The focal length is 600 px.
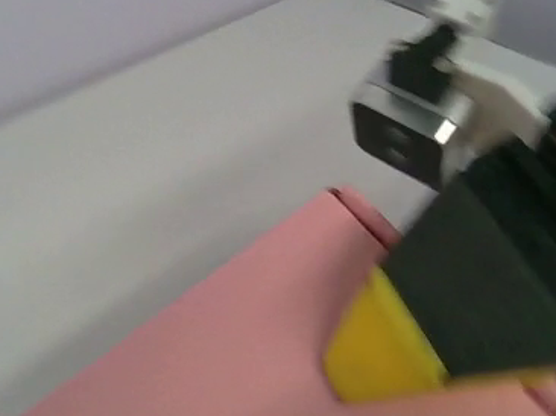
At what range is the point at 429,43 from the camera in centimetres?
21.7

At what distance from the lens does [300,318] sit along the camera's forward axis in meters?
0.20

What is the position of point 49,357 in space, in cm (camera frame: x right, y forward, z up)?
(-13.8, 35.2, -9.0)

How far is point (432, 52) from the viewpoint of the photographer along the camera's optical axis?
0.708 feet

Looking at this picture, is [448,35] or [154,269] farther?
[154,269]

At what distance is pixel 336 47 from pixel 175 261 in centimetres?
33.1

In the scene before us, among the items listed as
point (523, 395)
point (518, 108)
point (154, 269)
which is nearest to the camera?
point (523, 395)

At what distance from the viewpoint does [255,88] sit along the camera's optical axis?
57.2cm

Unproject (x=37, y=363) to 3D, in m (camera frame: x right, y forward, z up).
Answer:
(-0.144, 0.348, -0.093)

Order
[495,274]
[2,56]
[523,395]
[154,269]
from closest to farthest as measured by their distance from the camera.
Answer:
[495,274] → [523,395] → [154,269] → [2,56]

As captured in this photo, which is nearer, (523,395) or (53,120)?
(523,395)

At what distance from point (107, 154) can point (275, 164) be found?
142 millimetres

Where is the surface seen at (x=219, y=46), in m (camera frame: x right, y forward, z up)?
(-0.063, 0.632, 0.172)

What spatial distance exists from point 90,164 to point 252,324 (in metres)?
0.33

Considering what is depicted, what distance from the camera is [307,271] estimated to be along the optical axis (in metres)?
0.20

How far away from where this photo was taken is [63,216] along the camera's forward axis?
440 millimetres

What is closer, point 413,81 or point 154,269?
point 413,81

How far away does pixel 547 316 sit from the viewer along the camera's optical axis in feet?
0.49

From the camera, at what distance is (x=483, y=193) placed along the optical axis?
16.7cm

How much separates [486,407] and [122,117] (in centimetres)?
43.2

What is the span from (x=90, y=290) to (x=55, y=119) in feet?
0.69

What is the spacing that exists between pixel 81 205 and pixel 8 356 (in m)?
0.13

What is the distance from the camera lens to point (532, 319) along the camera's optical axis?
0.15m
